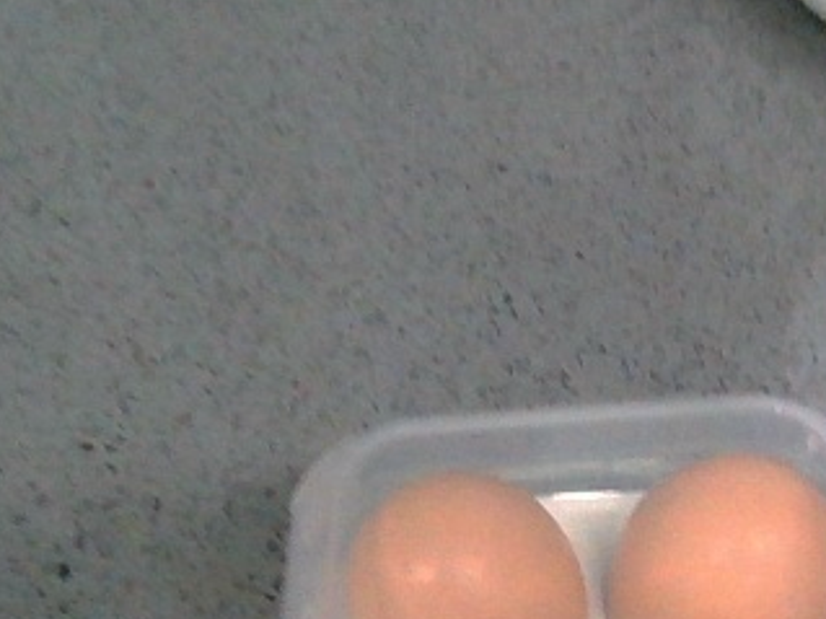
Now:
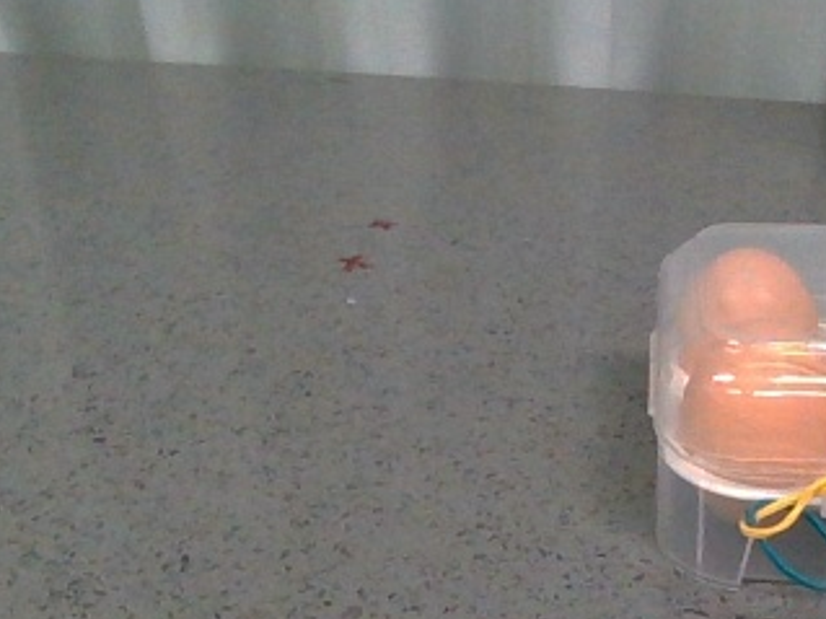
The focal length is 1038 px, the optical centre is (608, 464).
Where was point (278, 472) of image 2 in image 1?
out of view
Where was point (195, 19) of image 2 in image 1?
out of view
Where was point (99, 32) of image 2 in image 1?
out of view
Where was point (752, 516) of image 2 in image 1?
out of view
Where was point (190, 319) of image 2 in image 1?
out of view
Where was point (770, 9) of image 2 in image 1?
out of view
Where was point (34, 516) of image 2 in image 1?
out of view
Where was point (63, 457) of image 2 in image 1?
out of view
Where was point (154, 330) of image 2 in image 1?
out of view
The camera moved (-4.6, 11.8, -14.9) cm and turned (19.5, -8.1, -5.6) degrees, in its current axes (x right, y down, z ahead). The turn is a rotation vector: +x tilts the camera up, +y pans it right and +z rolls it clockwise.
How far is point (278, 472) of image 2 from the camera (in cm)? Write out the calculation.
Match in image 1: out of view, so can't triangulate
Depth by eye: about 30.3 cm
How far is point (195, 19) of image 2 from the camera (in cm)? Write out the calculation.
Match in image 1: out of view, so can't triangulate
Depth by eye: about 73.0 cm
